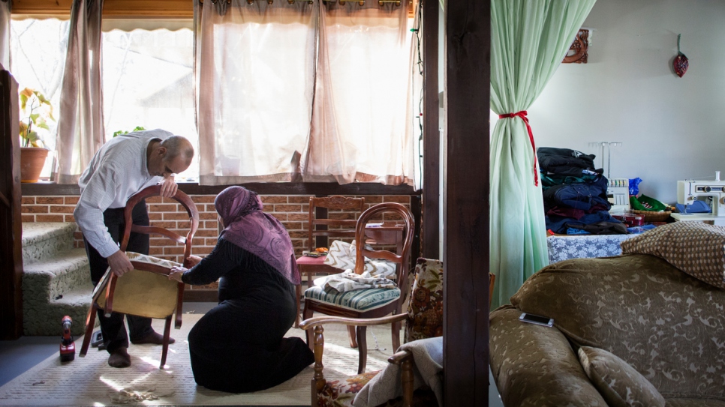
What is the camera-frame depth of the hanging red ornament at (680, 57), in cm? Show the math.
Edge pixels: (681, 33), (674, 72)
Physical size across the view ≈ 33.9 cm
Apparent size = √((681 - 674)² + (72 - 33)²) = 40 px
Focal length ≈ 510 px
Depth = focal length · physical size / apparent size = 510 · 33.9 / 40 = 432.2 cm
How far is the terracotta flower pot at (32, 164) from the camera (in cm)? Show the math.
Edge pixels: (34, 147), (34, 182)
Physical size across the view ≈ 29.7 cm
Apparent size = 182 - 147 = 35 px
Depth = focal length · physical size / apparent size = 510 · 29.7 / 35 = 432.8 cm
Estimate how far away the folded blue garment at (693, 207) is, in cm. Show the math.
Edge pixels: (675, 207), (709, 206)
Physical size across the view ≈ 27.1 cm
Apparent size = √((709 - 675)² + (207 - 206)²) = 34 px
Depth = focal length · physical size / apparent size = 510 · 27.1 / 34 = 406.5 cm
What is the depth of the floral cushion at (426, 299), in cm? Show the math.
Edge pixels: (425, 258), (423, 339)
Physical size across the view ≈ 34.2 cm
Apparent size = √((425 - 423)² + (339 - 258)²) = 81 px
Depth = focal length · physical size / apparent size = 510 · 34.2 / 81 = 215.3 cm
